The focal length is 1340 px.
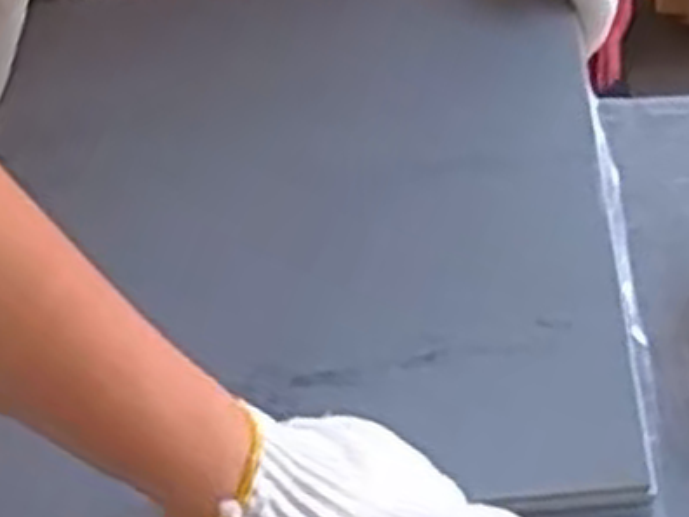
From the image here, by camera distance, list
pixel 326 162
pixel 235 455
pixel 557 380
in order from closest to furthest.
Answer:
1. pixel 235 455
2. pixel 557 380
3. pixel 326 162

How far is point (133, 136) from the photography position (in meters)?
0.691

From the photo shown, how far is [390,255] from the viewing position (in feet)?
2.126

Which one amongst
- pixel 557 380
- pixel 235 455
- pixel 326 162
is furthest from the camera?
pixel 326 162

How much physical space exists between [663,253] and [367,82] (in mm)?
175

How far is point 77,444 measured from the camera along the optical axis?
44.5cm

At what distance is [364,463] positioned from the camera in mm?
489

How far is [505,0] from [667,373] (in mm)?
219

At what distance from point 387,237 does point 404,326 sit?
0.166 feet

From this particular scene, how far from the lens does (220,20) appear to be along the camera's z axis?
2.374ft

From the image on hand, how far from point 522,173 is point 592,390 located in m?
0.121

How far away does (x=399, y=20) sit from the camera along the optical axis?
28.03 inches

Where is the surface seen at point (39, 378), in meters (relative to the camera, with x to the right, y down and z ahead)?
(-0.094, 0.037, 0.419)

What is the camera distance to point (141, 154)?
685 millimetres

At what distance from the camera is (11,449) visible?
0.620 metres

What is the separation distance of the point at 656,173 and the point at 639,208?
2.1 centimetres

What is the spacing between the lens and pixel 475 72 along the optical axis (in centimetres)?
68.9

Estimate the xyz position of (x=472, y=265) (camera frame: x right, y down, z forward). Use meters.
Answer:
(0.061, 0.003, 0.639)

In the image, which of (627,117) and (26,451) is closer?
(26,451)

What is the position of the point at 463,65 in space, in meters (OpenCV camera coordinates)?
(0.061, -0.099, 0.692)

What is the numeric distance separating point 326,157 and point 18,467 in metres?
0.211

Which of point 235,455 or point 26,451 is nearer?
point 235,455
